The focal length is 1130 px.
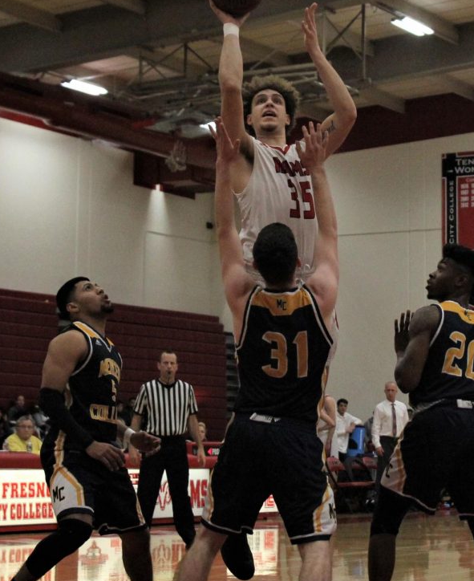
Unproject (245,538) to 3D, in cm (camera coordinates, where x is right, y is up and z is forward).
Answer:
(4, -124, 567)

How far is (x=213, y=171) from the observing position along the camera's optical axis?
24.8 meters

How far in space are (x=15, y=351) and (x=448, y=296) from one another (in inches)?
646

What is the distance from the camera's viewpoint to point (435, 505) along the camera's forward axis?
5.21m

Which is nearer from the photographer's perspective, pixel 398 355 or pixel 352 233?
pixel 398 355

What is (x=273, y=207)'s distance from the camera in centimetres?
522

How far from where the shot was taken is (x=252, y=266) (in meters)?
5.23

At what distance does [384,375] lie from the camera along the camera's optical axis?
24452 millimetres

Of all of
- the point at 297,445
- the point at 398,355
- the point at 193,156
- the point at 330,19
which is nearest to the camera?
the point at 297,445

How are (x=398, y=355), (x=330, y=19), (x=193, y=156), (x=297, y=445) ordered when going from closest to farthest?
(x=297, y=445), (x=398, y=355), (x=330, y=19), (x=193, y=156)

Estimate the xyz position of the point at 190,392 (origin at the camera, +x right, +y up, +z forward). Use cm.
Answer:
(-45, -98, 1096)

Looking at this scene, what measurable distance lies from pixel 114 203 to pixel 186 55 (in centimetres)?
533

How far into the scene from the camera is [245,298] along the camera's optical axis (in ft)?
14.9

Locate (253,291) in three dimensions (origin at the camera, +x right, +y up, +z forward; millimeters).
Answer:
(67, -5, 4535)

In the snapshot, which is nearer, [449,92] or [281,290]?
[281,290]

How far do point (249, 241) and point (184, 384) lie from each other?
5806 millimetres

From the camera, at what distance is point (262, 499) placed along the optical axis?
4.47 m

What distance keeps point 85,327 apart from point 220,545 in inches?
68.3

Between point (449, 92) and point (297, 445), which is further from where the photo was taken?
point (449, 92)

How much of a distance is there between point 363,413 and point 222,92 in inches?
786

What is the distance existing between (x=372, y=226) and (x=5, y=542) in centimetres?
1450

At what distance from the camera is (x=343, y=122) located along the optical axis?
5.27 meters

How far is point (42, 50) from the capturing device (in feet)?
65.7
